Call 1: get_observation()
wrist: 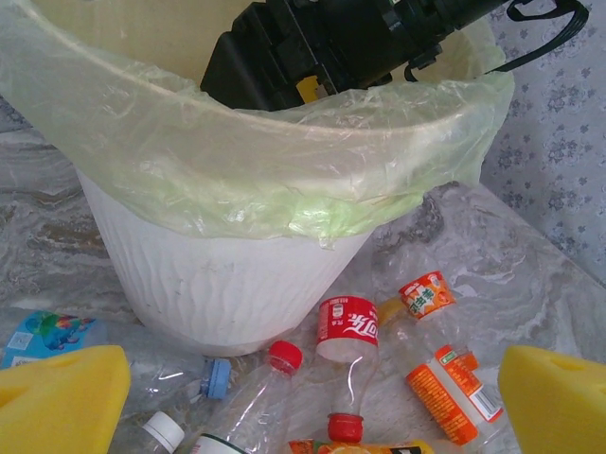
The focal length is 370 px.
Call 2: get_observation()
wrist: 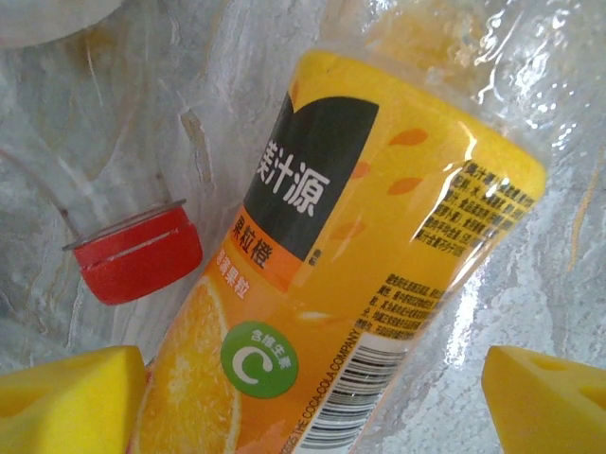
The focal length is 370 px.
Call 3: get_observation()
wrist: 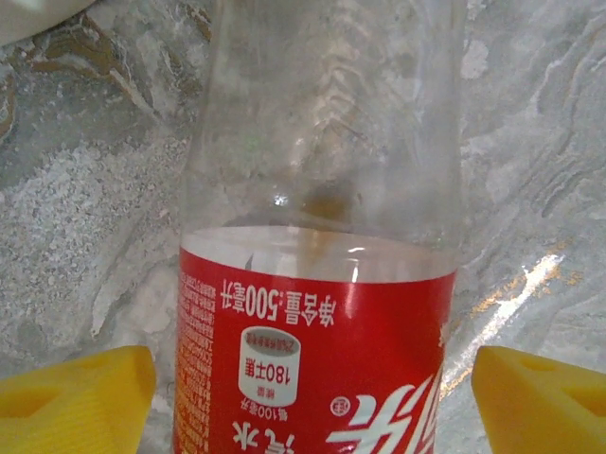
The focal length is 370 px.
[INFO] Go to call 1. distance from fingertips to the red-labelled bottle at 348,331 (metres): 0.27
